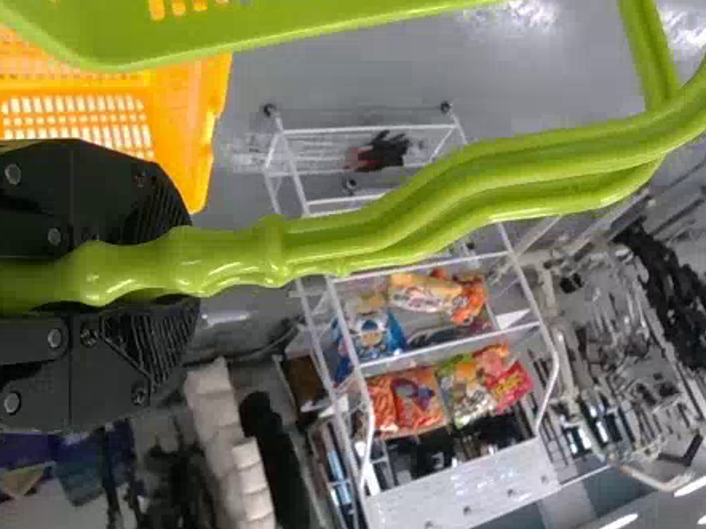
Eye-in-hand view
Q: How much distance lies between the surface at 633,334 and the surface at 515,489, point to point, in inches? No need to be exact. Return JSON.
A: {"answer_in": 77}
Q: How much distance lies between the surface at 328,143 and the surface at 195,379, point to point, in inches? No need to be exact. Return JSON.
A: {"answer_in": 73}
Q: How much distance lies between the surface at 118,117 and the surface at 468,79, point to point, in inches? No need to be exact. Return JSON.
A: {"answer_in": 68}
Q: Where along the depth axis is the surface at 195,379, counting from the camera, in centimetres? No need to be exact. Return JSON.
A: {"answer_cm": 360}
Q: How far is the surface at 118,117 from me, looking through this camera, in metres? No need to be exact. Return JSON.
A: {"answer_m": 0.85}
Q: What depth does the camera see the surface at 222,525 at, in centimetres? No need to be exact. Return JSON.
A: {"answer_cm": 363}
